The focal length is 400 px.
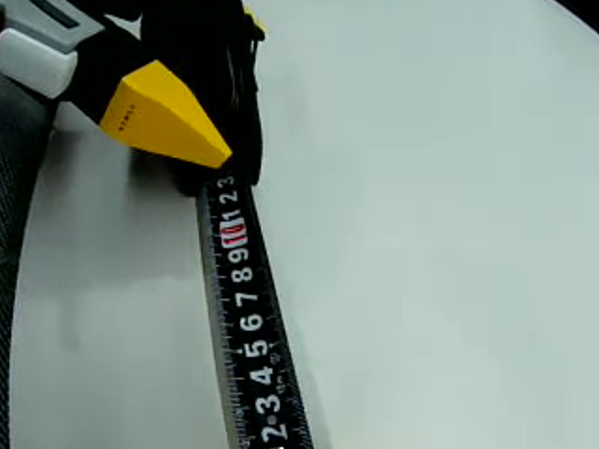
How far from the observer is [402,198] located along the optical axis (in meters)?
0.179

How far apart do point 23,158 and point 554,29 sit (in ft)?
1.512

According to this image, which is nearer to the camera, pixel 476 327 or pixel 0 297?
pixel 476 327

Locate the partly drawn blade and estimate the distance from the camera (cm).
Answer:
(246, 314), 12.7 cm

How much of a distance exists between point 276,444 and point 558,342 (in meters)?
0.125

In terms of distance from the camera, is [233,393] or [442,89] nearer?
[233,393]

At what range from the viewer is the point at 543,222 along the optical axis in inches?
6.78

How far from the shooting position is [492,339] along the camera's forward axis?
142 millimetres

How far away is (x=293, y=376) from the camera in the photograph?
11.6 cm

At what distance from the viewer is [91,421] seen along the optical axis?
0.125m

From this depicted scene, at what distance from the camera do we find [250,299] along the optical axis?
0.130m

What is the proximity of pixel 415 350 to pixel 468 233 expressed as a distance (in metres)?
0.061

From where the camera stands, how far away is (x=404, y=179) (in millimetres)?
185

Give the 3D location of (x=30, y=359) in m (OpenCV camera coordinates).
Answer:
(-0.118, 0.057, 0.138)

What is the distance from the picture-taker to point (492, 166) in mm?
191

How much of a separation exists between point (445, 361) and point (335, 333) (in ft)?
0.146

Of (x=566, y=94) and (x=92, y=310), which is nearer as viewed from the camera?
(x=92, y=310)

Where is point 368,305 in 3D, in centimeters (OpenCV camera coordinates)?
(2.7, 3.1, 15.1)
